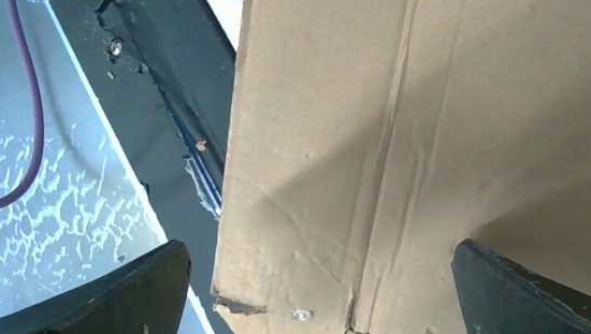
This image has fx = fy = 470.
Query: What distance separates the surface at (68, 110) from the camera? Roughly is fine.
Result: That's 38 cm.
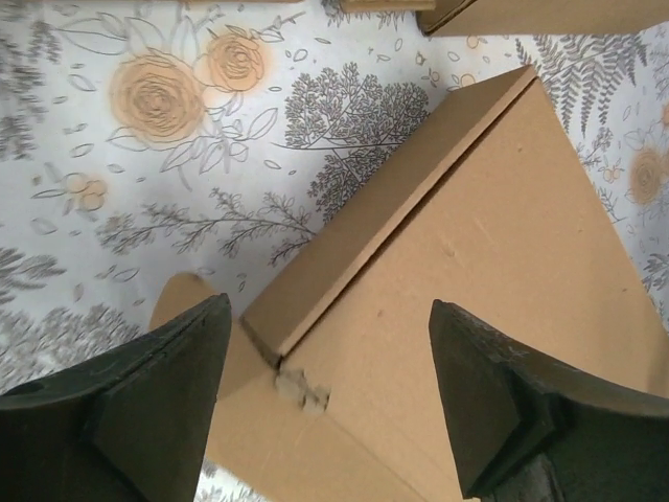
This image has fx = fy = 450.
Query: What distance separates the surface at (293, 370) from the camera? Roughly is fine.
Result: That's 18 cm.
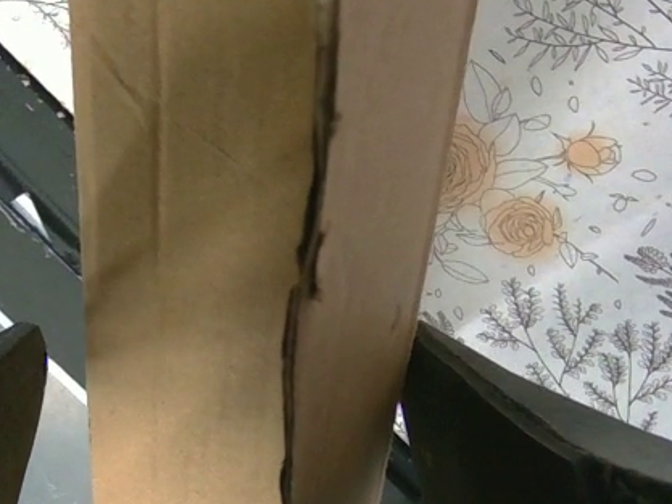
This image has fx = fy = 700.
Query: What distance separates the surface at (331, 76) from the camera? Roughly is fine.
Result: That's 9 cm.
